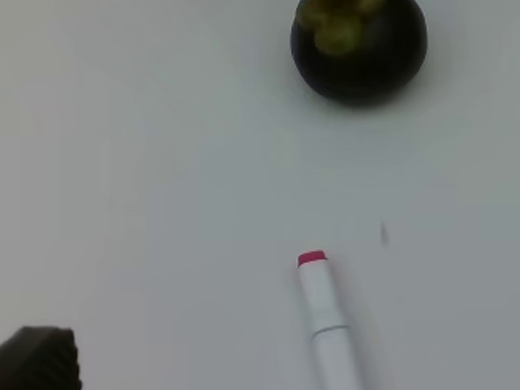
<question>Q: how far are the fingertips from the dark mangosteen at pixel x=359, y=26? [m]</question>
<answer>0.289</answer>
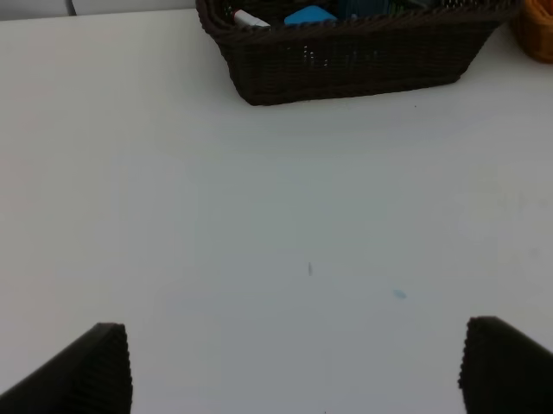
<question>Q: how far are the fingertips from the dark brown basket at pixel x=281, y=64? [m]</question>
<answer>0.375</answer>
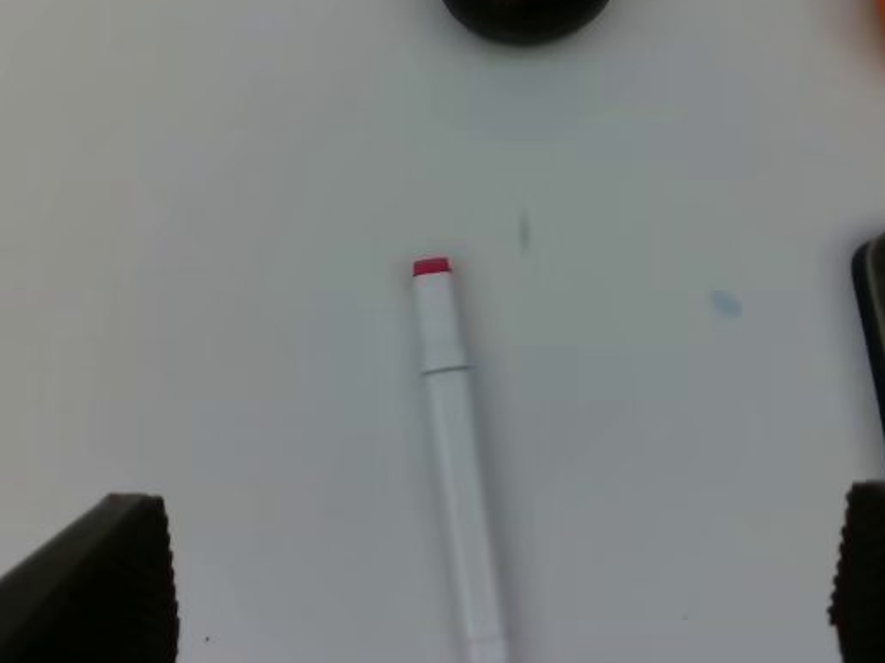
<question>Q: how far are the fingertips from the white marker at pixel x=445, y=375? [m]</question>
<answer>0.173</answer>
